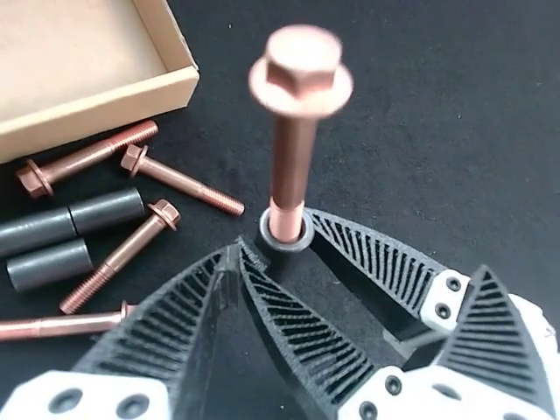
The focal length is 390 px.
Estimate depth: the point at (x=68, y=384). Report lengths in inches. 2.9 in
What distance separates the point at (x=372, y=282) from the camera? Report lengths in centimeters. 12.0 cm
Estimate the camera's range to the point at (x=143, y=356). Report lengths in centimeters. 8.7 cm
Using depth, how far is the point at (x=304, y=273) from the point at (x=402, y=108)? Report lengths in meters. 0.179 m
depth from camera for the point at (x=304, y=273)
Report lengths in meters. 0.263 m
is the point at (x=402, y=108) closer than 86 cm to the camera yes
